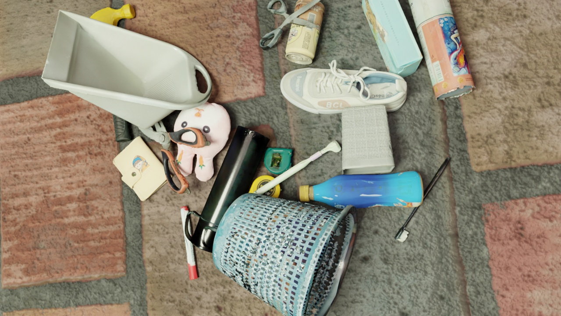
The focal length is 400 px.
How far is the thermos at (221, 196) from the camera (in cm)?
77.9
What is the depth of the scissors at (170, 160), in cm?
80.2
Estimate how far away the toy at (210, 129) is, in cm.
80.9
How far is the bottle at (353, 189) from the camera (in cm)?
74.0
